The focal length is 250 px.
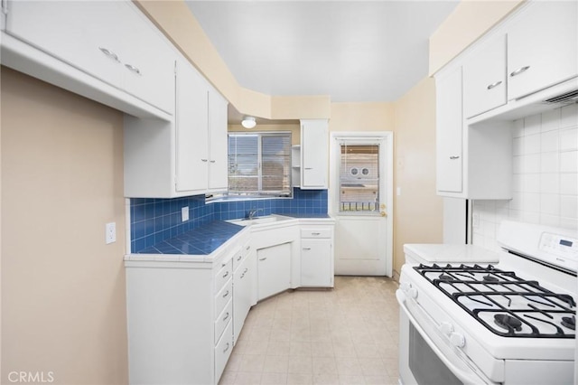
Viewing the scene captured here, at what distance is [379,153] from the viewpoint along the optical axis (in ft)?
11.7

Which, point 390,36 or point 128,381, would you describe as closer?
point 128,381

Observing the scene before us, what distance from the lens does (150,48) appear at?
48.9 inches

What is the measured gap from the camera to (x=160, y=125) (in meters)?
1.46

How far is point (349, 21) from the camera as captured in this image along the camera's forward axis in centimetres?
170

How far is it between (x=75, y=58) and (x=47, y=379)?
1261 mm

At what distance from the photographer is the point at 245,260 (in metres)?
2.31

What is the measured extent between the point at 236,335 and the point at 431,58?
2625mm

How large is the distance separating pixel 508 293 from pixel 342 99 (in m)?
2.87

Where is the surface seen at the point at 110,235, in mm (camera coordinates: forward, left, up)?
(1356, 985, -237)

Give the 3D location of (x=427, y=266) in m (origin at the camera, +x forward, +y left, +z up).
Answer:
(1.50, -0.85, -0.45)

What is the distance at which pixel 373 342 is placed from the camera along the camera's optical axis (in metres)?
2.04

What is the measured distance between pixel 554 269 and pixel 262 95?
2.97 m

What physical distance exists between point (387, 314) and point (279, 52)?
2694 millimetres

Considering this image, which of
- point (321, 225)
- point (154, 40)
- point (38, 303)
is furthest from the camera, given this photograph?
point (321, 225)

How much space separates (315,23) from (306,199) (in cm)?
220

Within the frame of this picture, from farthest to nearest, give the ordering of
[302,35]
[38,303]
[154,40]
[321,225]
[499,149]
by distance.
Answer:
[321,225], [302,35], [499,149], [154,40], [38,303]

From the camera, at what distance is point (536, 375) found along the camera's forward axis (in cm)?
74

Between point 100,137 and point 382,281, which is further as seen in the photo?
point 382,281

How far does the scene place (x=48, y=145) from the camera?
1.04 metres

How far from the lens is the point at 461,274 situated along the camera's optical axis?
131cm

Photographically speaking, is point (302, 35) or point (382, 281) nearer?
point (302, 35)

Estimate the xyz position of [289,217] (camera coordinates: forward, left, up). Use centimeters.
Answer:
(313, -1, -32)
